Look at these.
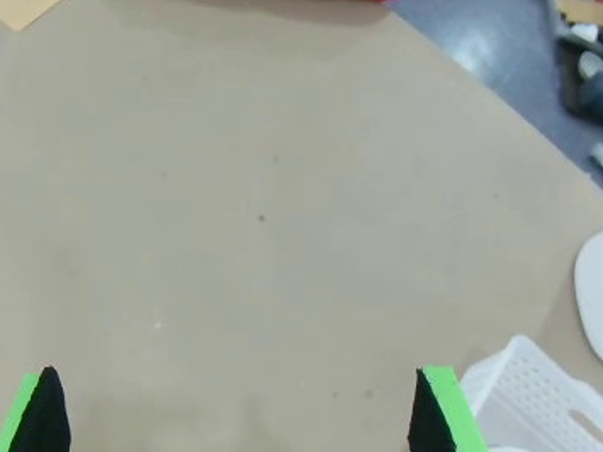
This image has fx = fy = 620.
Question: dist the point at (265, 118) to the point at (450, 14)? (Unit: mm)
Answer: 1509 mm

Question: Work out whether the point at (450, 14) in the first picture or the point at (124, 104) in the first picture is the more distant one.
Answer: the point at (450, 14) in the first picture

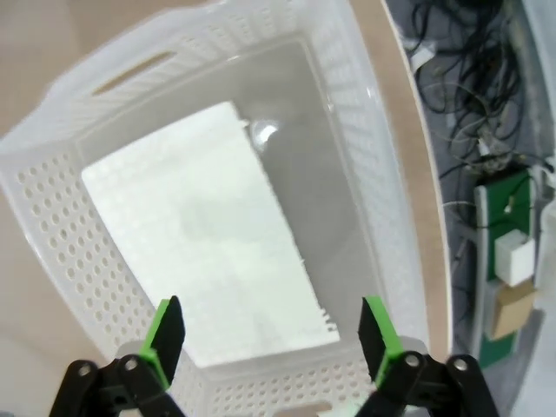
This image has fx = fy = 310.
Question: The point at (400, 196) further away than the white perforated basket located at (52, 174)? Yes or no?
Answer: no

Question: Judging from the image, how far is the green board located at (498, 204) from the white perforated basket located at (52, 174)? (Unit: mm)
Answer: 1213 mm

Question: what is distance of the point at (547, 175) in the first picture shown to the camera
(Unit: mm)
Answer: 551 mm

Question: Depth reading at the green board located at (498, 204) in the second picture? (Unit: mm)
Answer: 941 mm

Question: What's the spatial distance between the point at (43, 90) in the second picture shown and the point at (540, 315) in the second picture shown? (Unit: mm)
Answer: 2073 mm

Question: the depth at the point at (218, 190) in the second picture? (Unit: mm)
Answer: 215 mm

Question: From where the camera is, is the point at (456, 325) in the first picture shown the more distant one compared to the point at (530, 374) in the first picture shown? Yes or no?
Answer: yes

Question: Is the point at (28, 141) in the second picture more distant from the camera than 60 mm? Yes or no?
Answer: yes

